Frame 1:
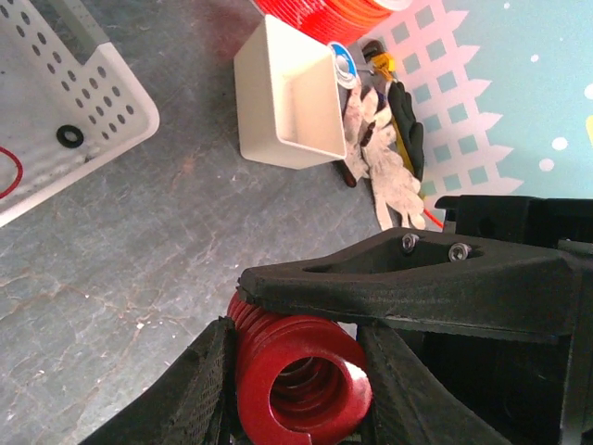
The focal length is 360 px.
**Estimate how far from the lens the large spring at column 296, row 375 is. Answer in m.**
0.097

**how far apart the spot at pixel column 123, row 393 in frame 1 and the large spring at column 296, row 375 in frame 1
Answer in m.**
0.254

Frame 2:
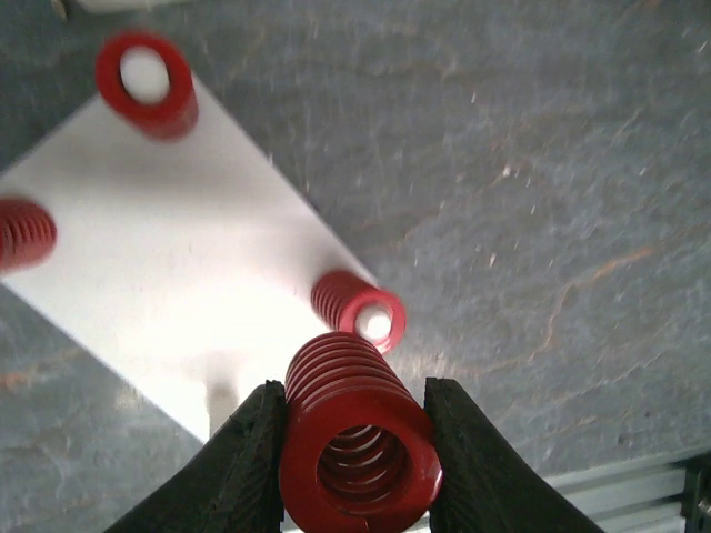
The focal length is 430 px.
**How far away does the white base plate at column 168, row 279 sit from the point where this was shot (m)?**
0.205

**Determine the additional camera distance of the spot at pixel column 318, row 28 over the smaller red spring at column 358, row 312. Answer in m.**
0.042

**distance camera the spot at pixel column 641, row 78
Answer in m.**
0.293

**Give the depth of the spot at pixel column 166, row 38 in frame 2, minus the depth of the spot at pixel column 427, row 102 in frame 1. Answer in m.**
-0.506

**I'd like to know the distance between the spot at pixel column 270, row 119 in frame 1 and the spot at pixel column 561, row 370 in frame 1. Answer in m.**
0.326

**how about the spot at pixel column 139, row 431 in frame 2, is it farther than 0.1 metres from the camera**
Yes

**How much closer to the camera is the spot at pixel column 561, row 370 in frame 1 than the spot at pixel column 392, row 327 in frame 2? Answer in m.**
0.087

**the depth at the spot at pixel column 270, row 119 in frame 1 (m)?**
0.367

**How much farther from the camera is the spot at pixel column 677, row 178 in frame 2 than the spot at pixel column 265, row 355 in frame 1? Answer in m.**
0.237

